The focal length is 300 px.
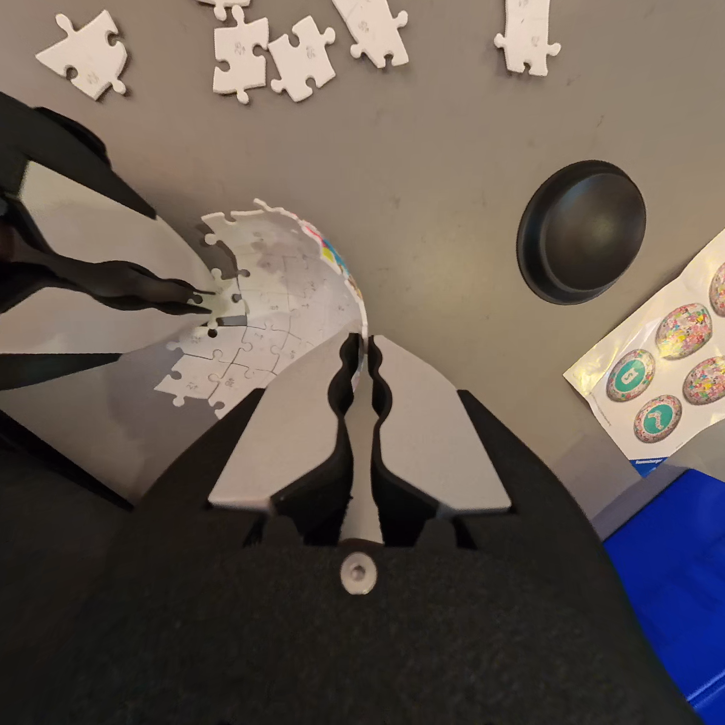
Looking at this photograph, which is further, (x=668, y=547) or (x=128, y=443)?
(x=668, y=547)

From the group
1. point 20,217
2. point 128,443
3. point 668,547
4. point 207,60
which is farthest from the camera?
point 668,547

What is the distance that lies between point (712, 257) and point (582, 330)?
0.11m

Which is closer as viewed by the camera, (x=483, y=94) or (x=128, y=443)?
(x=483, y=94)

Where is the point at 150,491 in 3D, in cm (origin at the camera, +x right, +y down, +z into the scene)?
(-4.5, 2.8, 6.5)

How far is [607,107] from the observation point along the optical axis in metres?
0.19

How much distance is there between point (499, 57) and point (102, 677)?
0.914 ft

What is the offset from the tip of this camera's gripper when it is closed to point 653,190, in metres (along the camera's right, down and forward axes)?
(0.199, -0.107, 0.065)

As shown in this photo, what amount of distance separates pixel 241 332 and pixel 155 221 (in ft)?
0.25

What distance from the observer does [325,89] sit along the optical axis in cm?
16.8

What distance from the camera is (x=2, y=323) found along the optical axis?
10.2 centimetres

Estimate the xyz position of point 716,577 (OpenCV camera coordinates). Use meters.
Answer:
(0.262, 0.159, 0.225)

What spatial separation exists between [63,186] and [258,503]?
127mm

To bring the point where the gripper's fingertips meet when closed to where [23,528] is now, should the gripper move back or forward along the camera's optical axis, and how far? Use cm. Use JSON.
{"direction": "forward", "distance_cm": 2.7}

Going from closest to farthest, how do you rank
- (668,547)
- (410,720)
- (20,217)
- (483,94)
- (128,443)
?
(410,720) → (20,217) → (483,94) → (128,443) → (668,547)

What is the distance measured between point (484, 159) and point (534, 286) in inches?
3.51

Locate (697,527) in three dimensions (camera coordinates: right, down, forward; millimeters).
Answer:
(278, 137, 252)

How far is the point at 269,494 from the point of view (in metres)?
0.06

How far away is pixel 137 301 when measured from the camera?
0.468 feet

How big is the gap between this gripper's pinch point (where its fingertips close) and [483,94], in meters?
0.17

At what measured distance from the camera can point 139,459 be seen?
8.38 inches

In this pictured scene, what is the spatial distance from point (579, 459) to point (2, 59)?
447 mm

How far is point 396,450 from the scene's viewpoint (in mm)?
75

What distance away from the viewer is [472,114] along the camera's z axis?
0.18 meters

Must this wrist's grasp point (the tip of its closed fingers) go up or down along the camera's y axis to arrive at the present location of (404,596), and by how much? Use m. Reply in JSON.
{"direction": "down", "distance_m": 0.046}

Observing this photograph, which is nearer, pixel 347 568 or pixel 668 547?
pixel 347 568

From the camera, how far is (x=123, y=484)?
0.22 m
